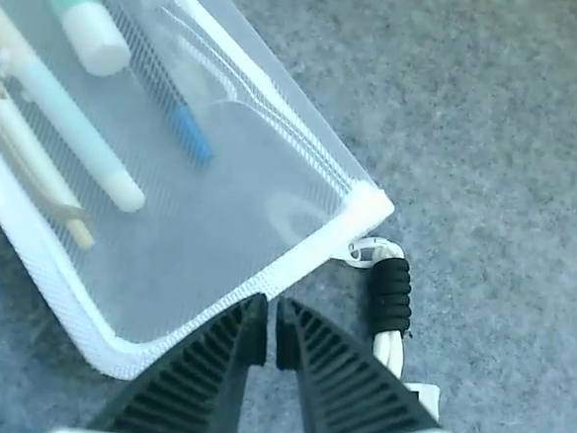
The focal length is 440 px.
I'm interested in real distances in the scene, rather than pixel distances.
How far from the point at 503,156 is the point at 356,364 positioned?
186mm

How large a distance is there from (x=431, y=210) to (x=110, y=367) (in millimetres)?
155

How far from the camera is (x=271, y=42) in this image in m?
0.225

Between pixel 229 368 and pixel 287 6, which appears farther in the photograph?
pixel 287 6

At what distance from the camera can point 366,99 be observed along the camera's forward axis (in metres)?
0.228

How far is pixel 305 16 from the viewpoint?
23.6cm

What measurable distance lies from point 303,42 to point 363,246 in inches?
4.36

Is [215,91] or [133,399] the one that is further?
[215,91]

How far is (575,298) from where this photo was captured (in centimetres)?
22.1

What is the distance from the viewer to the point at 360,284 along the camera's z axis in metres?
0.195

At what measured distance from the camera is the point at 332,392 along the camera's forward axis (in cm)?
9.0

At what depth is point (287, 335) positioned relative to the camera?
11.7 cm

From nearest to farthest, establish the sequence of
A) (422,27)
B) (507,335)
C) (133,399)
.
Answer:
(133,399)
(507,335)
(422,27)

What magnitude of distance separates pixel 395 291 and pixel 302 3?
0.158 metres

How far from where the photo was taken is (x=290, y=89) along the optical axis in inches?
8.62

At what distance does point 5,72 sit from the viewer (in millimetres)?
187

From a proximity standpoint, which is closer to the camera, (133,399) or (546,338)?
(133,399)

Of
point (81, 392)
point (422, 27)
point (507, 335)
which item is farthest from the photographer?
point (422, 27)

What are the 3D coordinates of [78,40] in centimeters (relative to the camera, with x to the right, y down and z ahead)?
(-9.2, -7.7, 19.9)

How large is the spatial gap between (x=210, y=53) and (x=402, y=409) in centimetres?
18.3

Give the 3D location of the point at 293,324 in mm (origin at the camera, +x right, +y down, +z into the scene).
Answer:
(1, 28, 115)

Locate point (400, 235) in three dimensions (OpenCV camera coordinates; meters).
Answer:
(0.053, 0.009, 0.208)
